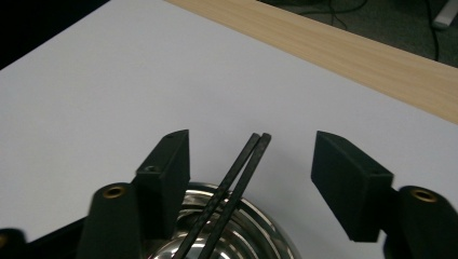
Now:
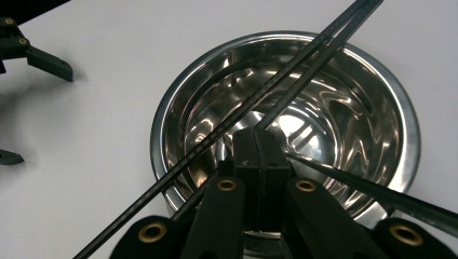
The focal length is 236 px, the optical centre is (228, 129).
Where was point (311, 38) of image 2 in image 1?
[211, 194]
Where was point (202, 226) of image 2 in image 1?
on the gripper
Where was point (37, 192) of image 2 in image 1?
out of view
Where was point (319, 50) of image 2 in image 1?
[220, 204]
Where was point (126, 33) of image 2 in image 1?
[26, 148]
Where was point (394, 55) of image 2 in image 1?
[300, 156]
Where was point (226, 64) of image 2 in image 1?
hidden
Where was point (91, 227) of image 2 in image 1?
out of view
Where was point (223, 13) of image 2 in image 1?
[134, 113]
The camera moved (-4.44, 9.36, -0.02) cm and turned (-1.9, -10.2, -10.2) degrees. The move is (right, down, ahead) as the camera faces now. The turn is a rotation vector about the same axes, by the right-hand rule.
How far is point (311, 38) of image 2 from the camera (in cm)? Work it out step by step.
Match in image 1: (211, 194)
Lens distortion: small
Corrected for the turn = (211, 194) rotated by (1.9, 10.2, 10.2) degrees = (242, 185)
Parallax in y = 185 - 38 = 147 px
Pixels from centre = 185 - 129 = 56 px
Depth = (focal length * move down - pixels from centre * move ahead) / parallax = (236 * 9.36 - 56 * (-0.02)) / 147 = (2208.96 - (-1.12)) / 147 = 2210.08 / 147 = 15.0 cm
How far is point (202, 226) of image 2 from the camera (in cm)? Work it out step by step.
Match in image 1: it moves with the camera, so can't triangulate
Depth: about 5.4 cm
